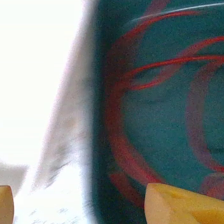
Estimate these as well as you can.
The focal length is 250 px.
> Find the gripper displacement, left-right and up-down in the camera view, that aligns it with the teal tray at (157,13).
Right by 8.6 cm, up by 4.6 cm.
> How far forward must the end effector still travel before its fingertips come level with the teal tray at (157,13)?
About 20.6 cm.
